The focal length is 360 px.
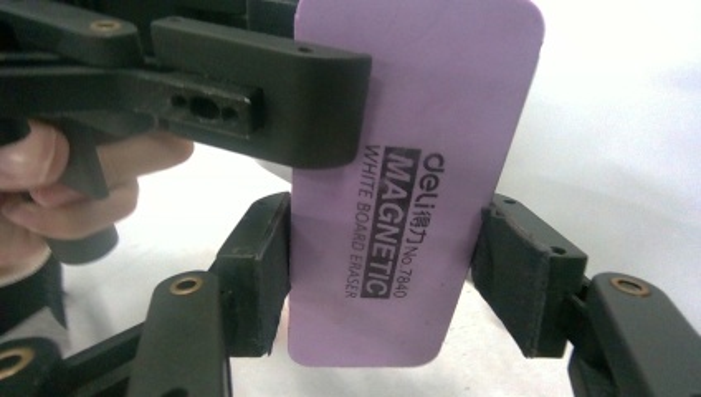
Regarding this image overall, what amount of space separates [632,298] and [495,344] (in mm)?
114

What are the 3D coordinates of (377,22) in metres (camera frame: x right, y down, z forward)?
(0.005, -0.032, 0.065)

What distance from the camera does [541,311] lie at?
2.70 inches

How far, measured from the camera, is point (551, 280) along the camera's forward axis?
0.217ft

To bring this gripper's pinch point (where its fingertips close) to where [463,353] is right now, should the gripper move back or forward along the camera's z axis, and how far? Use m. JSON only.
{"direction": "forward", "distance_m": 0.051}

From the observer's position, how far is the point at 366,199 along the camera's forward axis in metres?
0.080

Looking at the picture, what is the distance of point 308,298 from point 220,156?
337 mm

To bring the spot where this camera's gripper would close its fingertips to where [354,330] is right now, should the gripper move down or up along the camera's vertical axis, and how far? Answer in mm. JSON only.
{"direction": "down", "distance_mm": 29}

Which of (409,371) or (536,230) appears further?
(409,371)

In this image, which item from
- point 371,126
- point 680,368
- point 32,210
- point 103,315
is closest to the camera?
point 680,368

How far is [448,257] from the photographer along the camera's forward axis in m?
0.089

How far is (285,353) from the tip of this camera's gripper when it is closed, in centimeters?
11.5

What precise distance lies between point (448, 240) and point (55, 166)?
97mm

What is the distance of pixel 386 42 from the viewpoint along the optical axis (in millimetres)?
66

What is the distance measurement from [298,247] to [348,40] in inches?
1.85

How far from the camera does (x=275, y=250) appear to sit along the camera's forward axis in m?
0.076

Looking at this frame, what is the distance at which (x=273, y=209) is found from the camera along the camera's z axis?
0.087 metres

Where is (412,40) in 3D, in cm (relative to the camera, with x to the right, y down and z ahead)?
(1.1, -2.9, 6.5)

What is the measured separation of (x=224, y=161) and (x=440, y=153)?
346mm

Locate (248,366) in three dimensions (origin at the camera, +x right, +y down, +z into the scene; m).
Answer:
(-0.053, 0.089, 0.188)

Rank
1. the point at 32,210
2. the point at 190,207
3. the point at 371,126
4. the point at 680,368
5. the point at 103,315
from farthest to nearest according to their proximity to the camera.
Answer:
the point at 190,207 > the point at 103,315 > the point at 32,210 > the point at 371,126 > the point at 680,368

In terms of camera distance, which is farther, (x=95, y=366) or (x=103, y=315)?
(x=103, y=315)

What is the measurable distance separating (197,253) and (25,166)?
0.202m

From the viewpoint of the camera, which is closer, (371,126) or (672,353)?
(672,353)

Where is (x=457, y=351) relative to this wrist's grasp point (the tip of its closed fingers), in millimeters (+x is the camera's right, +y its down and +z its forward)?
(40, 64, 52)

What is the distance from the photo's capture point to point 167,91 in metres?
0.064

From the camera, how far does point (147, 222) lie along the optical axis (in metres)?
0.327
